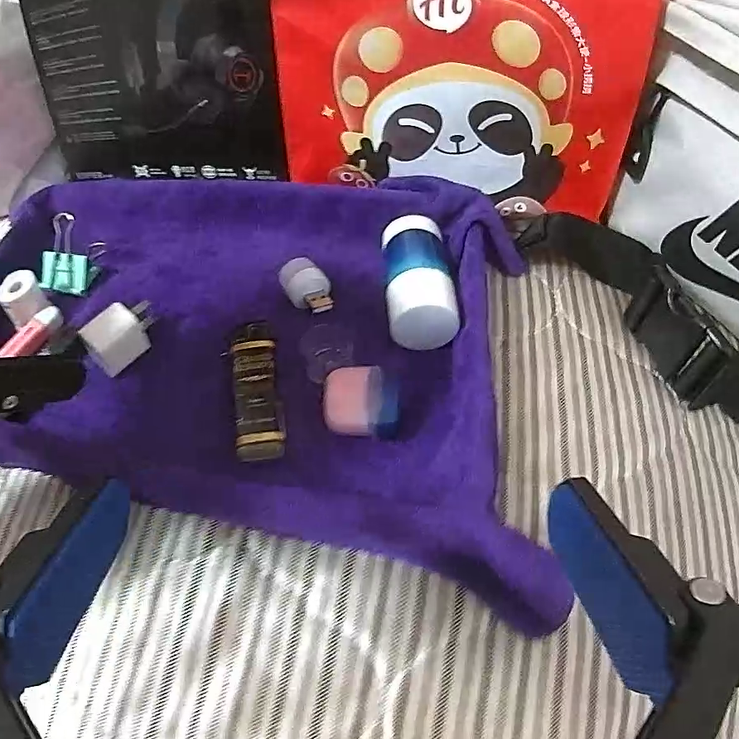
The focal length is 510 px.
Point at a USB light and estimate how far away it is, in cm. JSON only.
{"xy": [304, 283], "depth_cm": 27.8}
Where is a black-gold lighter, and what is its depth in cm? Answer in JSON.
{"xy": [257, 389], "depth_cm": 24.4}
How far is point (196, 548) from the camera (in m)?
0.205
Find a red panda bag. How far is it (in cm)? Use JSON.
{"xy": [461, 19], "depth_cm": 24.0}
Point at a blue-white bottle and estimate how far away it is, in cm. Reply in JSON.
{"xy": [416, 282], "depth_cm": 25.4}
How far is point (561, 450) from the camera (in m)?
0.230
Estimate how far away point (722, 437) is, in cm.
22.5
